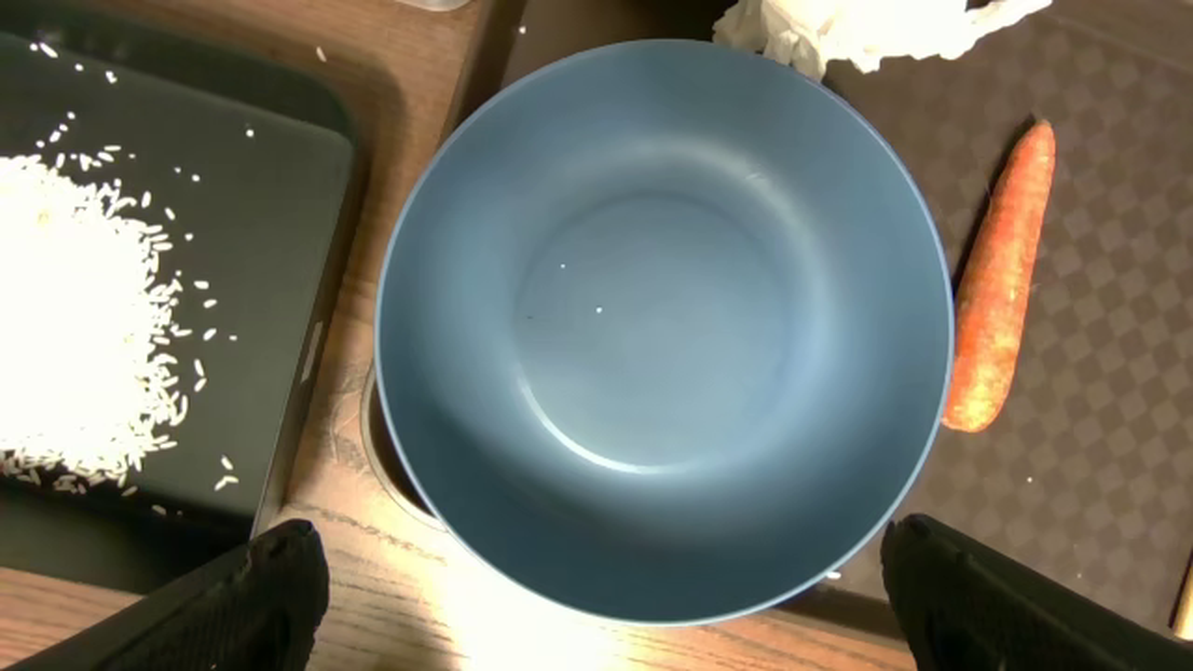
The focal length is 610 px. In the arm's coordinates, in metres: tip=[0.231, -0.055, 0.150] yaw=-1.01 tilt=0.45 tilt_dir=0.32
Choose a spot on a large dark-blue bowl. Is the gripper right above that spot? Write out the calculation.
Large dark-blue bowl: at (664, 306)
Where the gripper would land: (555, 409)
Offset right in the image ≈ 0.045 m
Offset up in the image ≈ 0.043 m
Image right, in the arm's axes = (cos(yaw), sin(yaw)) = (cos(-1.01), sin(-1.01)) = (0.532, -0.847)
Image up, in the arm's axes = (-sin(yaw), cos(yaw)) = (0.847, 0.532)
Move = offset right × image right + offset up × image up = 0.045 × (0.532, -0.847) + 0.043 × (0.847, 0.532) = (0.060, -0.015) m
New position = tip + move = (0.231, -0.055) + (0.060, -0.015) = (0.291, -0.070) m
Distance to move = √(0.060² + (-0.015)²) = 0.062 m
Lined up (within 0.02 m)? 0.062 ≥ 0.02, so no
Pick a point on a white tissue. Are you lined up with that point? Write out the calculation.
White tissue: at (806, 34)
Where the gripper would land: (555, 409)
Offset right in the image ≈ 0.094 m
Offset up in the image ≈ 0.149 m
Image right, in the arm's axes = (cos(yaw), sin(yaw)) = (cos(-1.01), sin(-1.01)) = (0.532, -0.847)
Image up, in the arm's axes = (-sin(yaw), cos(yaw)) = (0.847, 0.532)
Move = offset right × image right + offset up × image up = 0.094 × (0.532, -0.847) + 0.149 × (0.847, 0.532) = (0.176, 0.000) m
New position = tip + move = (0.231, -0.055) + (0.176, 0.000) = (0.407, -0.055) m
Distance to move = √(0.176² + 0.000²) = 0.176 m
Lined up (within 0.02 m)? 0.176 ≥ 0.02, so no
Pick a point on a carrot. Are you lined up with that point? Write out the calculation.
Carrot: at (996, 282)
Where the gripper would land: (555, 409)
Offset right in the image ≈ 0.176 m
Offset up in the image ≈ 0.053 m
Image right, in the arm's axes = (cos(yaw), sin(yaw)) = (cos(-1.01), sin(-1.01)) = (0.532, -0.847)
Image up, in the arm's axes = (-sin(yaw), cos(yaw)) = (0.847, 0.532)
Move = offset right × image right + offset up × image up = 0.176 × (0.532, -0.847) + 0.053 × (0.847, 0.532) = (0.139, -0.121) m
New position = tip + move = (0.231, -0.055) + (0.139, -0.121) = (0.370, -0.176) m
Distance to move = √(0.139² + (-0.121)²) = 0.184 m
Lined up (within 0.02 m)? 0.184 ≥ 0.02, so no
